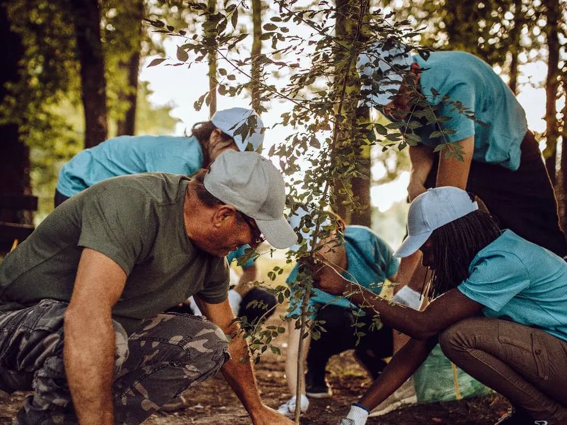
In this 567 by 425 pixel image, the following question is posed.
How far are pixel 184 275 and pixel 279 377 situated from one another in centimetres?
223

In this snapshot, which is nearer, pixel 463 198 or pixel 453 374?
pixel 463 198

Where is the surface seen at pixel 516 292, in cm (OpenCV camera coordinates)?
(98, 34, 269)

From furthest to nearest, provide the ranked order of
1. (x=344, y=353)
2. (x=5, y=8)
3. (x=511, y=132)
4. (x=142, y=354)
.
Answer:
(x=5, y=8)
(x=344, y=353)
(x=511, y=132)
(x=142, y=354)

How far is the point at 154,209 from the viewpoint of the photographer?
7.48 ft

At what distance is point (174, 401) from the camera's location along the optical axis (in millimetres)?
3728

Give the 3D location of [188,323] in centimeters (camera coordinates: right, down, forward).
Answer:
(-40, 46, 269)

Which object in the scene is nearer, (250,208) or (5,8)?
(250,208)

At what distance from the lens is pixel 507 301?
2.70 m

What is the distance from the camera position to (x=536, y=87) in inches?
357

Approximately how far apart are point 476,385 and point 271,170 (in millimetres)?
2205

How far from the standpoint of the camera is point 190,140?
367 centimetres

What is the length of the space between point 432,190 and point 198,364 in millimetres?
1256

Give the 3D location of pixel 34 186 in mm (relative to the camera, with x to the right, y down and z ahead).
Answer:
(-8993, -933, 23480)

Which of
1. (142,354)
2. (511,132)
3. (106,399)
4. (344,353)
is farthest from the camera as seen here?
(344,353)

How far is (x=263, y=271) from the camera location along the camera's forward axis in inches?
393

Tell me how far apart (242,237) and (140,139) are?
1770 mm

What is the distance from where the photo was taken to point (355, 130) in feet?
8.33

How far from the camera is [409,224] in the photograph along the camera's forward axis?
286cm

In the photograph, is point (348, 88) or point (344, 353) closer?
point (348, 88)

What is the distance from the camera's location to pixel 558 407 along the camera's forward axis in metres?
2.76

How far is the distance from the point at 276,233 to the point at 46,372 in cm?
93

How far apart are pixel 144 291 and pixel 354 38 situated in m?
1.24
